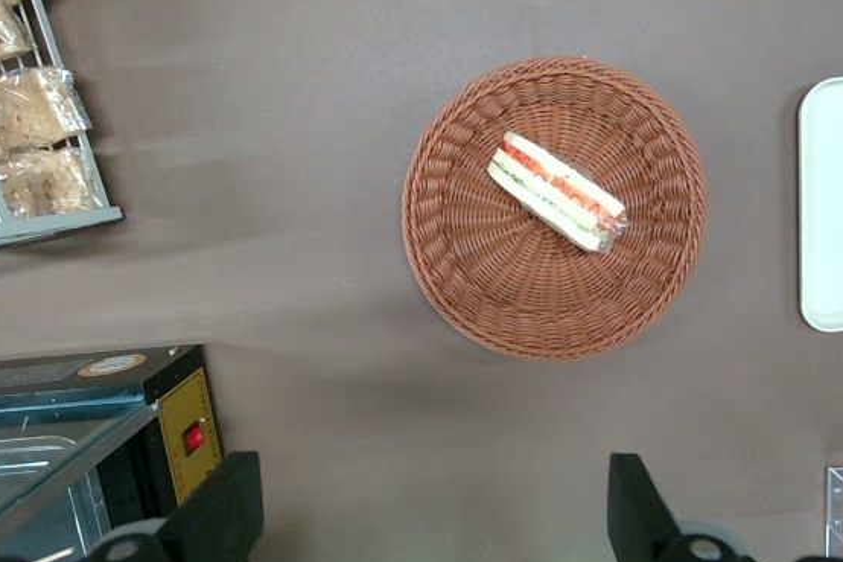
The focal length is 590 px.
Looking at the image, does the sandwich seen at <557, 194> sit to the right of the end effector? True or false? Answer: True.
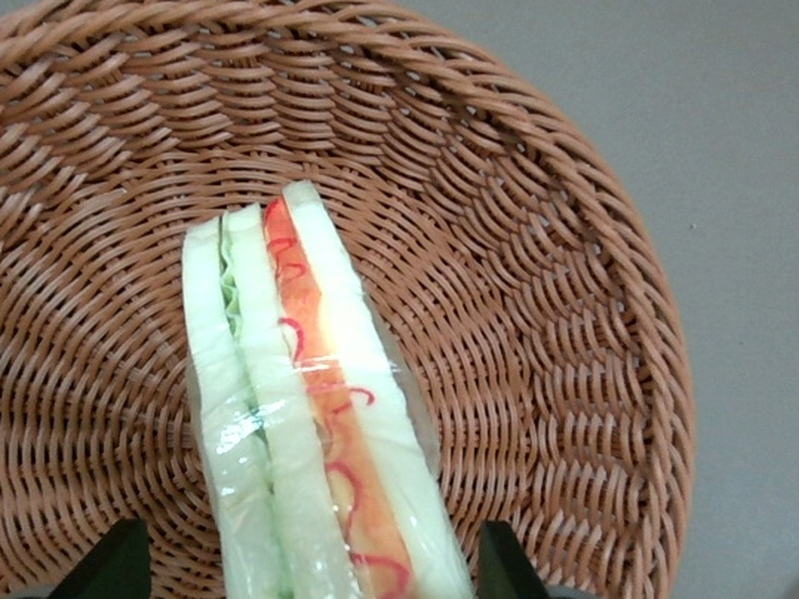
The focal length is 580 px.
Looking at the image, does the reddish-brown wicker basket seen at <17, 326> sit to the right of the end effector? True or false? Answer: False.
